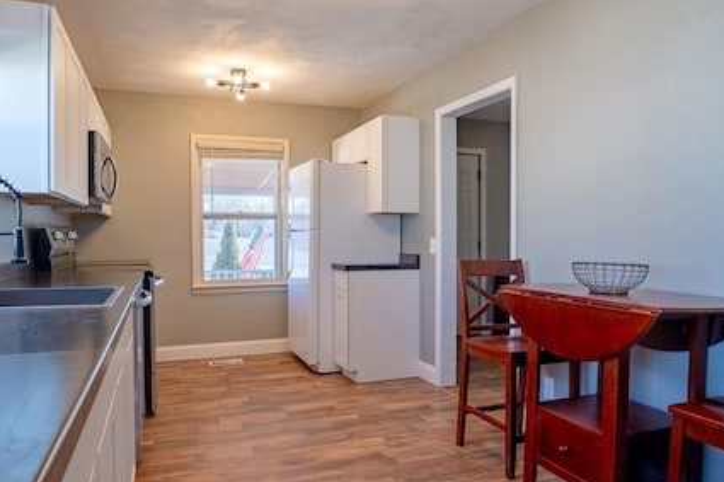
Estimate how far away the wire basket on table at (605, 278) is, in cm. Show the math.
Endpoints: (571, 270), (649, 273)
True size ≈ 32.5 cm
Apparent size = √((649 − 571)² + (273 − 270)²) = 78 px
Focal length ≈ 520 px
Depth = focal length × true size / apparent size = 520 × 32.5 / 78 = 216.7 cm
